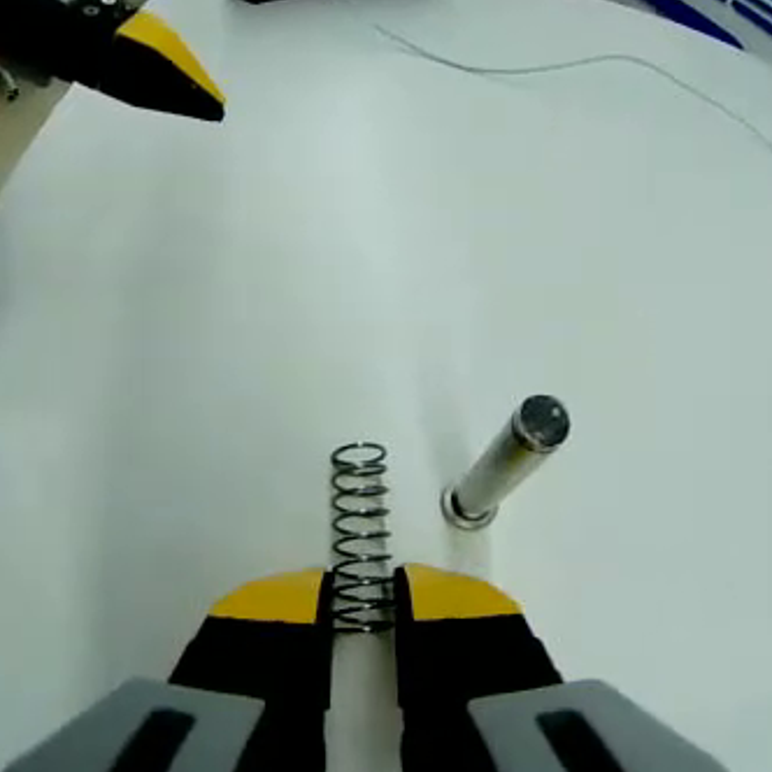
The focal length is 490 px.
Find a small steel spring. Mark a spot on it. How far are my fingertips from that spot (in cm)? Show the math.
Where the fingertips would meet: pixel (381, 562), depth ~ 12.5 cm
Small steel spring: pixel (361, 531), depth ~ 12.8 cm
Ahead = object depth - fingertip depth = 12.8 - 12.5 = 0.3 cm
Right of the fingertips ~ -0.6 cm
Down from the fingertips ~ -0.9 cm
Straight-line distance = sqrt(ahead**2 + right**2 + down**2) = sqrt(0.3**2 + (-0.6)**2 + (-0.9)**2) = 1.1 cm
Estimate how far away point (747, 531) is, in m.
0.128
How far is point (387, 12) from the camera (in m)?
0.367
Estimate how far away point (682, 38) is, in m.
0.493
